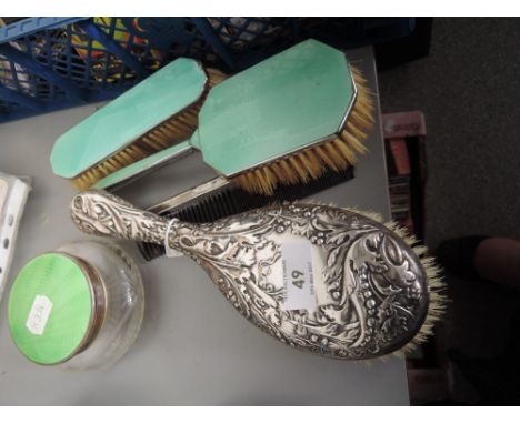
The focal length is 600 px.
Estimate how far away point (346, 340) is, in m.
0.334
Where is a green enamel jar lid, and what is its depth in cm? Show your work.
Position in the image: (55, 308)
Edges: (40, 363), (68, 255)
Size in pixels = sqrt((68 - 40)^2 + (363 - 255)^2) = 112 px
Actual size: about 6.9 cm
Depth = focal length * actual size / size in pixels = 600 * 6.9 / 112 = 37.0 cm
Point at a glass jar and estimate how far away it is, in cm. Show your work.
Position in the image: (77, 305)
Edges: (12, 339), (140, 274)
Size in pixels = sqrt((140 - 12)^2 + (339 - 274)^2) = 144 px
Actual size: about 9.0 cm
Depth = focal length * actual size / size in pixels = 600 * 9.0 / 144 = 37.5 cm
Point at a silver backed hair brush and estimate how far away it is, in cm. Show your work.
Position in the image: (298, 271)
Edges: (71, 204), (441, 311)
Size in pixels = sqrt((441 - 71)^2 + (311 - 204)^2) = 385 px
Actual size: about 21.8 cm
Depth = focal length * actual size / size in pixels = 600 * 21.8 / 385 = 34.0 cm
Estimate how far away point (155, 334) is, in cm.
41.1
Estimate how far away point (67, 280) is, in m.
0.370
